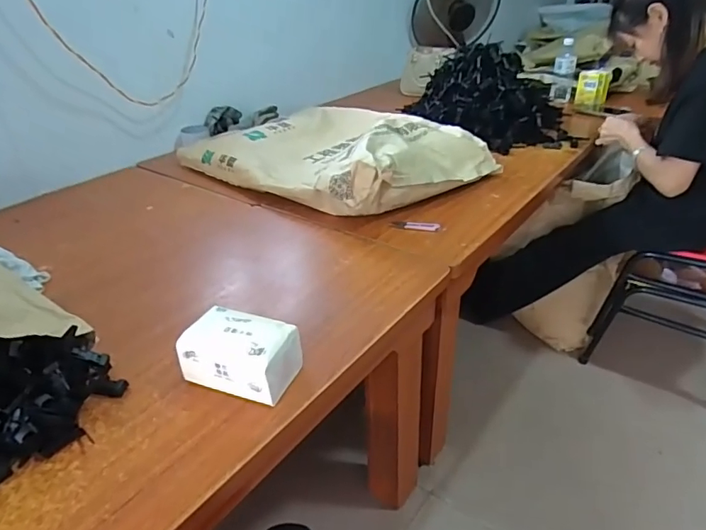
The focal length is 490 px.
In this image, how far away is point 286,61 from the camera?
1659 mm

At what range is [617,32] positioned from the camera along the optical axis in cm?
119.1

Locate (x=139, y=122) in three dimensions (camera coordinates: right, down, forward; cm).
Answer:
(-56.2, -37.6, 130.1)

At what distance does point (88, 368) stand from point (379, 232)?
1.813 ft

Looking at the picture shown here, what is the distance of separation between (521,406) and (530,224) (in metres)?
0.552

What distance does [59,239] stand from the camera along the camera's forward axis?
1.004 meters

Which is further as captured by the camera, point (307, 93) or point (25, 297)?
point (307, 93)

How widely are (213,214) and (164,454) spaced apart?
2.110 ft

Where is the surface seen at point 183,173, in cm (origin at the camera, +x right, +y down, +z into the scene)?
(-43.6, -23.4, 127.1)

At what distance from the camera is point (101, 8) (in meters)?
1.156

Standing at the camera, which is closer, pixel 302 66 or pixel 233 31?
pixel 233 31

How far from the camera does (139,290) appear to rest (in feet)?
2.834

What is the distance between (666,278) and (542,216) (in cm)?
35.7

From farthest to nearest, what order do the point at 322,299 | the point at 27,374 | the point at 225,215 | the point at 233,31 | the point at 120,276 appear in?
the point at 233,31 → the point at 225,215 → the point at 120,276 → the point at 322,299 → the point at 27,374

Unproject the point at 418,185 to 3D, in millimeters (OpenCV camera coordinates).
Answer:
(136, -164, 1027)

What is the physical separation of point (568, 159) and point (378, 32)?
3.430 feet

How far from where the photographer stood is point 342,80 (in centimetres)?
188.6

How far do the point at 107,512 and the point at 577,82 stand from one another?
1786 mm

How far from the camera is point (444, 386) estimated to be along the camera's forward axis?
110.1cm

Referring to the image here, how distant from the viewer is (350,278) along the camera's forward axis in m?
0.844

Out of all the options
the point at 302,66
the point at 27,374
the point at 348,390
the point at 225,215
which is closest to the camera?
the point at 27,374

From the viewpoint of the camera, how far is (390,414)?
96.2 centimetres

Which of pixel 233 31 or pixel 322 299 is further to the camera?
pixel 233 31
